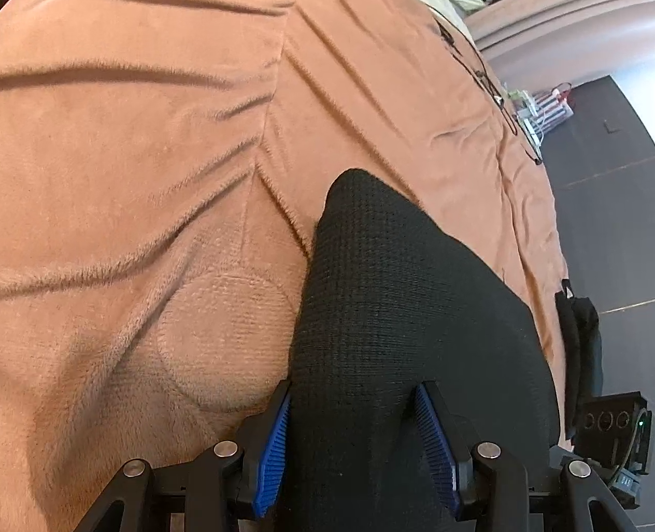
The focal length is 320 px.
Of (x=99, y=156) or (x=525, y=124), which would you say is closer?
(x=99, y=156)

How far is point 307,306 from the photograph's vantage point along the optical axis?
123 millimetres

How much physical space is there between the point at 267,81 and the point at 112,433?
178mm

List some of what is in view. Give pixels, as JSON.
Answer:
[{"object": "tan blanket", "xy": [92, 152]}]

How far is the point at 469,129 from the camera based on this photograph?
0.362m

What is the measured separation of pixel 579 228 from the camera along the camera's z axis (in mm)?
1207

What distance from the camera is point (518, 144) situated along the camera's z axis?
53.9cm

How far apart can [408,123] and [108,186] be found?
0.776 feet

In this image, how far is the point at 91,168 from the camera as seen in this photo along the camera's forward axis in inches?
3.32

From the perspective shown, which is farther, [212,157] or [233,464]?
[212,157]

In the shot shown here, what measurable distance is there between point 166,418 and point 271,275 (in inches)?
2.61

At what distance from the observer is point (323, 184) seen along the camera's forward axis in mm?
159

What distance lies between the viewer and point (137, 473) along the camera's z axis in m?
0.057

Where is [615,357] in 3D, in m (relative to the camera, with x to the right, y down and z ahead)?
(1.265, 0.356, 0.940)

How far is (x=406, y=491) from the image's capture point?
0.336 feet

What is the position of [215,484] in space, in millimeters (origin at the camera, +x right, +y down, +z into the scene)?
(-27, 49, 58)

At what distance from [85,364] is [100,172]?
0.204 ft

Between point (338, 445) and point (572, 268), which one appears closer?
point (338, 445)
